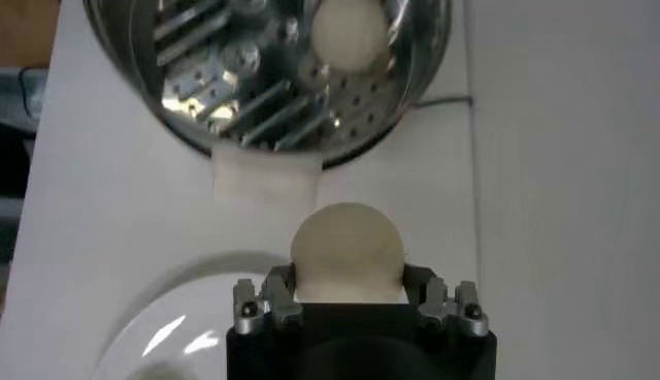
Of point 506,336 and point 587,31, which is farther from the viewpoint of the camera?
point 506,336

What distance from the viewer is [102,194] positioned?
43.4 centimetres

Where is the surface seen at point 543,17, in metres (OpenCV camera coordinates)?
(0.245, -0.203, 0.391)

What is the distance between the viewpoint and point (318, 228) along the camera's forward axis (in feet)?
0.74

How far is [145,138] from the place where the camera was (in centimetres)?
45.6

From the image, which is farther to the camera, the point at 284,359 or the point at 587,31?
the point at 587,31

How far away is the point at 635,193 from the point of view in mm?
273

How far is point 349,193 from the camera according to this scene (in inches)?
19.34

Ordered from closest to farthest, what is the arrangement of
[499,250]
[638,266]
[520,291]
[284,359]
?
[284,359], [638,266], [520,291], [499,250]

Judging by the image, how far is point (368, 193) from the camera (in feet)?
1.63

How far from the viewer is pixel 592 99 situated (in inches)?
12.62

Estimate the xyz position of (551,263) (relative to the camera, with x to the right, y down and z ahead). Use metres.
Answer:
(0.226, 0.075, 0.348)

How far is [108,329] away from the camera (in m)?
0.41

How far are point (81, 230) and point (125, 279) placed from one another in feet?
0.27

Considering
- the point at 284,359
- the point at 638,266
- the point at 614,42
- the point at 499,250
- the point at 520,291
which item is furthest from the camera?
the point at 499,250

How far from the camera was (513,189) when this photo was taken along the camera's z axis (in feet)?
1.37

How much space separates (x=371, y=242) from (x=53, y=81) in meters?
0.50

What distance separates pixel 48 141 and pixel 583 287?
63.4cm

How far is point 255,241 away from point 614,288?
1.260 ft

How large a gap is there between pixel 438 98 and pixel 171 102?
0.40m

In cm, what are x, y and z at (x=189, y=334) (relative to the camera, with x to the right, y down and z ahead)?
(-17.9, 17.6, 41.5)

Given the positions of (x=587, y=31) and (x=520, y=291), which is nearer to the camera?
(x=587, y=31)

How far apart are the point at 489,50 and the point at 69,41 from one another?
0.60m
